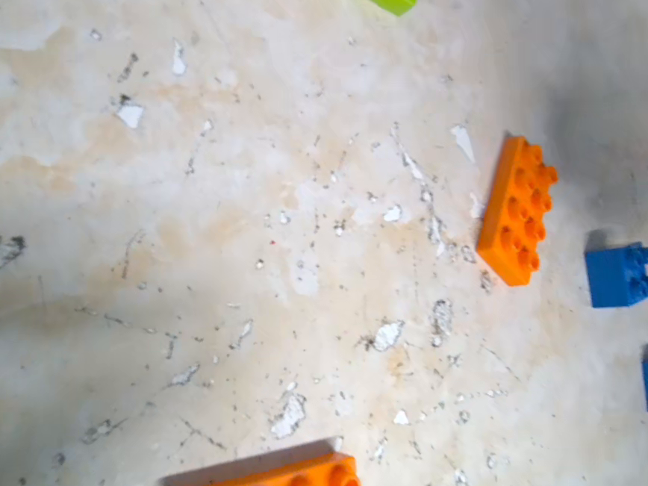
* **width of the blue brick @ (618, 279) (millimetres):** 34
